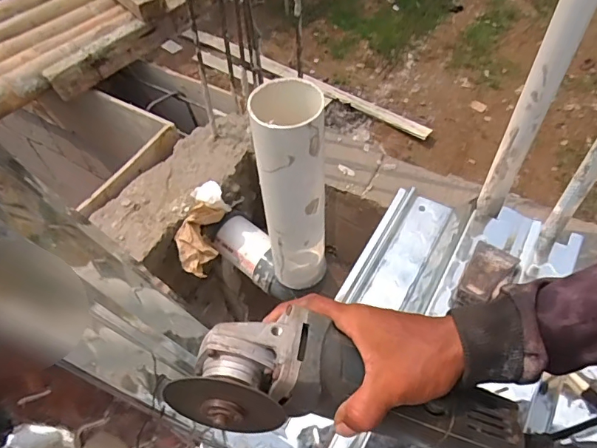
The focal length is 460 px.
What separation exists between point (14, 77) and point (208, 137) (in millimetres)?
357

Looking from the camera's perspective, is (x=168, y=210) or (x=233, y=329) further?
(x=168, y=210)

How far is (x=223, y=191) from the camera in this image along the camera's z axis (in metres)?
0.763

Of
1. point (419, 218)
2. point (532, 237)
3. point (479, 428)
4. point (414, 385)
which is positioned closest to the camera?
point (414, 385)

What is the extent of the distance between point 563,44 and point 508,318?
11.43 inches

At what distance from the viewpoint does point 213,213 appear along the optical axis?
0.734 meters

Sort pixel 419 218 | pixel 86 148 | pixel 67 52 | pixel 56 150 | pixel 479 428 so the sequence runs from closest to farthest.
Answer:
1. pixel 479 428
2. pixel 419 218
3. pixel 67 52
4. pixel 86 148
5. pixel 56 150

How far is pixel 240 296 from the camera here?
3.543ft

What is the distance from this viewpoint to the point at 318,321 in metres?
0.347

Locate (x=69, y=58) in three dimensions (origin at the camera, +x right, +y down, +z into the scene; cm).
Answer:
(-42.2, -30.4, 85.2)

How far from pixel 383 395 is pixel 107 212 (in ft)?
1.869

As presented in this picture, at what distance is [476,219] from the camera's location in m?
0.657

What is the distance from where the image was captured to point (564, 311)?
32.3 cm

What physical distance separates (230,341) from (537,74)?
0.406 m

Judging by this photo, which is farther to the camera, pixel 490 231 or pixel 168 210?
pixel 168 210

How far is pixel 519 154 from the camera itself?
54.9 cm

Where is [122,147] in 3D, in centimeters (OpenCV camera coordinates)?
(-40.7, -17.7, 107.1)

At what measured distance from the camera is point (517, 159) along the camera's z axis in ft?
1.817

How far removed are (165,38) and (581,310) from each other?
2.866 ft

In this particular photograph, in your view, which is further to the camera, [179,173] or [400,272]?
[179,173]

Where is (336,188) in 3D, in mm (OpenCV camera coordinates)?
(61, -57, 738)

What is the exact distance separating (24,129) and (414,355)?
4.701ft

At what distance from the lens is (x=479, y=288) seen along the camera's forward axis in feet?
1.779
